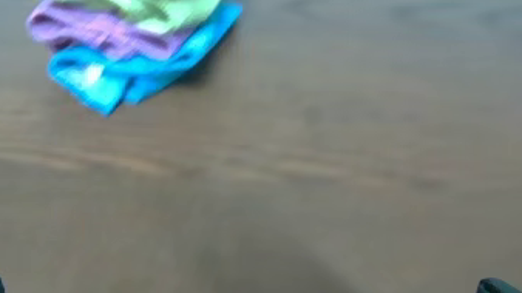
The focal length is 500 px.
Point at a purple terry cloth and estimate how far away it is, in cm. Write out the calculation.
Pixel: (67, 25)
Opposite edges: (28, 20), (177, 50)
Span in pixels = sqrt((177 - 28)^2 + (50 - 20)^2) = 152 px
Real span ≈ 10.9 cm
Depth = focal length * real span / span in pixels = 500 * 10.9 / 152 = 35.9 cm
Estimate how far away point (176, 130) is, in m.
0.37
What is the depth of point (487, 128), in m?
0.39
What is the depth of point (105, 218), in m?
0.31
